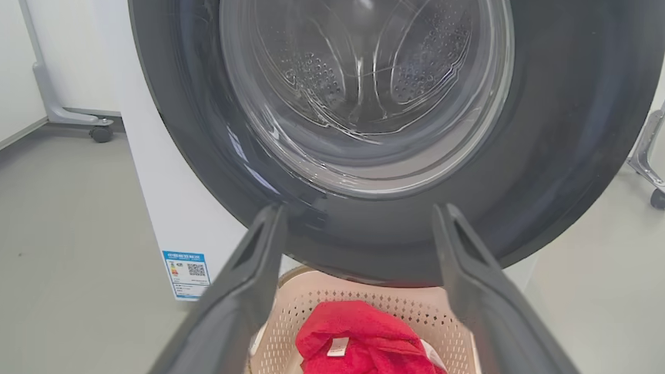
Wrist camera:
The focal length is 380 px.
> Which is farther away in this picture, the basket at (291,311) or point (585,279)?
Point (585,279).
> How much distance separates the camera from point (22,273)?
65.1 centimetres.
